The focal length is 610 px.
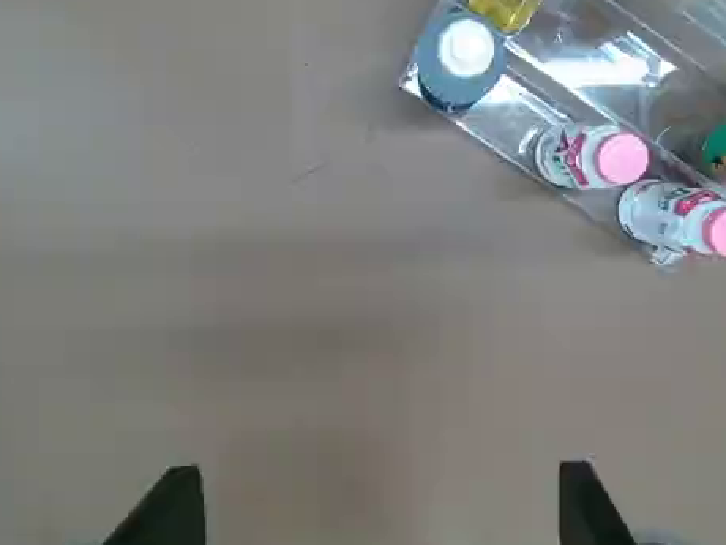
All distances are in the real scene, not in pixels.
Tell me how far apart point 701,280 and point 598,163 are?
0.980 feet

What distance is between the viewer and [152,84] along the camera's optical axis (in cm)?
66.9

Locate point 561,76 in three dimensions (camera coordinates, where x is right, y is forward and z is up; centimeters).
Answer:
(19.6, 58.2, 19.4)

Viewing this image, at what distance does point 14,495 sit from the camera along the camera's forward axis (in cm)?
78.9

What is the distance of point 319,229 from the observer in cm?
68.6

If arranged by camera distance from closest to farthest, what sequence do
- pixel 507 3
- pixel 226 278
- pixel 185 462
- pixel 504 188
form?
pixel 507 3
pixel 504 188
pixel 226 278
pixel 185 462

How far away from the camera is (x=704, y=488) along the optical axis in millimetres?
708

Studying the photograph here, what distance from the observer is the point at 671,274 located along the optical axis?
659 mm

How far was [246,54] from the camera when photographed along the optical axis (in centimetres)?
65.4

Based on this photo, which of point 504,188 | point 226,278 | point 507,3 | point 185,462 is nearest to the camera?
point 507,3

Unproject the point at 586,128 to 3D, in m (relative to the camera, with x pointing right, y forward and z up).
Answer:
(0.190, 0.501, 0.122)

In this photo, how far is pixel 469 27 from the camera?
424 mm

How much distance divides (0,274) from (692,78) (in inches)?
30.42

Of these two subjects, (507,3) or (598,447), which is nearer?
(507,3)

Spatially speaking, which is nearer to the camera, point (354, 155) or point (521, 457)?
point (354, 155)

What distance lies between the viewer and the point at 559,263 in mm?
669

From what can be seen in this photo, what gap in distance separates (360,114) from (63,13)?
32.8 centimetres

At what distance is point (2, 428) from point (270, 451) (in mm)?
320

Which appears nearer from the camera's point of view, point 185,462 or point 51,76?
point 51,76

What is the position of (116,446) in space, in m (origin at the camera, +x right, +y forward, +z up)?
(-0.293, 0.764, -0.207)

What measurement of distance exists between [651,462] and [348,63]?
0.58 metres

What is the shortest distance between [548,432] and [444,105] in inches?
15.66

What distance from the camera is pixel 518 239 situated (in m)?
0.67
